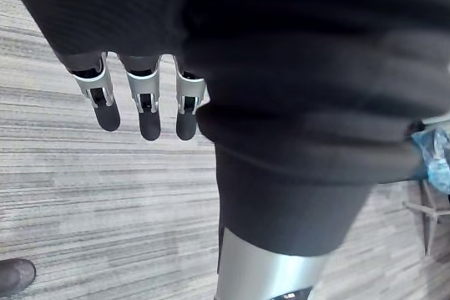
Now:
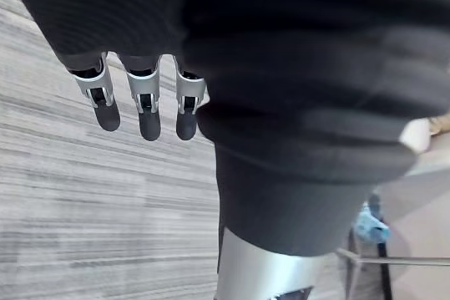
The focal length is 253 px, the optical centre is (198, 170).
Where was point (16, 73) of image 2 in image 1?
hidden
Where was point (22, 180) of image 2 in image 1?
[181, 195]
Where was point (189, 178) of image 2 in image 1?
hidden
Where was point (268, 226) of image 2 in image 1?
on the gripper
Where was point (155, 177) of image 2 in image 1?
hidden
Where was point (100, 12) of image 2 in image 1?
on the gripper
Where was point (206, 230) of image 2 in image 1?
hidden
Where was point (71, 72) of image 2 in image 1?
on the gripper
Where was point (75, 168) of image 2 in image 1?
[208, 178]
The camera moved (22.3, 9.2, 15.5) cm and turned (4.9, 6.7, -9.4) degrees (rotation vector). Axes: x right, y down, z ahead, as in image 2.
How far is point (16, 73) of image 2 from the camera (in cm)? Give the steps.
Same point in image 1: hidden, so can't triangulate
Depth ≈ 54.9 cm
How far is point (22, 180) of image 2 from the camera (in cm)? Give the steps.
Same point in image 1: (181, 195)
Lens distortion: small
Corrected for the turn = (181, 195) rotated by (-4.9, -6.7, 9.4) degrees = (145, 212)
Parallax in x = 145 − 22 = 123 px
Pixels from centre = 145 − 198 = -53 px
Depth = (focal length × move right − pixels from centre × move ahead) ÷ parallax = (253 × 22.3 − (-53) × 15.5) ÷ 123 = (5641.9 − (-821.5)) ÷ 123 = 6463.4 ÷ 123 = 52.5 cm
